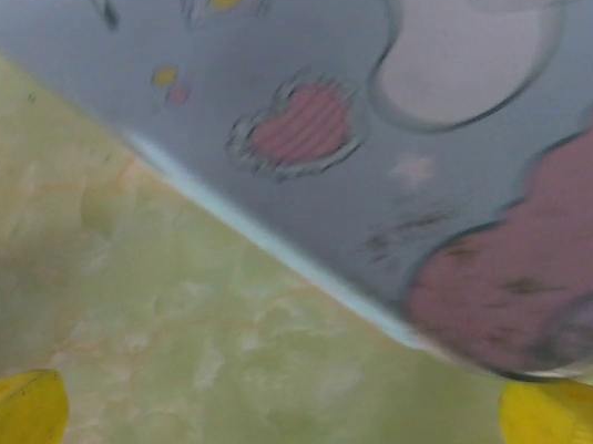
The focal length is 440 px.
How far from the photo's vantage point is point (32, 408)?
8.0 centimetres

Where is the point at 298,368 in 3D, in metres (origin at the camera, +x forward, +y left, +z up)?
(0.127, -0.001, -0.043)

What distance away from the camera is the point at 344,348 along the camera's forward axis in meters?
0.127

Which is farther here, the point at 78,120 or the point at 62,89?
the point at 78,120

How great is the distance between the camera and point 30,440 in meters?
0.079

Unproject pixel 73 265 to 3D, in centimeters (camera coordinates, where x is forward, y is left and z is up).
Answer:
(14.2, 7.5, -1.4)

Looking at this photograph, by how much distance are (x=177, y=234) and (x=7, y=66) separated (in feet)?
0.336

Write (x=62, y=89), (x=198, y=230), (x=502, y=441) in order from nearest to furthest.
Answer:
(x=62, y=89) < (x=502, y=441) < (x=198, y=230)

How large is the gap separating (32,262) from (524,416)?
0.149 meters

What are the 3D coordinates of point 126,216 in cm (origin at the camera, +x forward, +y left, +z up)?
(14.4, 5.7, 0.2)

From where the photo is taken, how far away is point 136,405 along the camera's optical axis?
0.128m

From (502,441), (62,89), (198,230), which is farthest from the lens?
(198,230)

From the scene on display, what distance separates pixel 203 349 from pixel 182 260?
2.9cm

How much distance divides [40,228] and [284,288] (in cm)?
8.8

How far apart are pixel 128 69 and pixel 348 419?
10.4 centimetres

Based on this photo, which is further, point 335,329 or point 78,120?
point 78,120

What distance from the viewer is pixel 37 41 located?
74 millimetres

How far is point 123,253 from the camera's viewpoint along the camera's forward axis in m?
0.141

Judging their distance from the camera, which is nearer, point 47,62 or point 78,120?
point 47,62

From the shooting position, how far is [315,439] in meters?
0.121

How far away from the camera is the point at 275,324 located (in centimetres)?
13.0

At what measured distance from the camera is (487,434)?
0.386ft

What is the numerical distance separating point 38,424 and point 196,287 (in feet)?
0.199
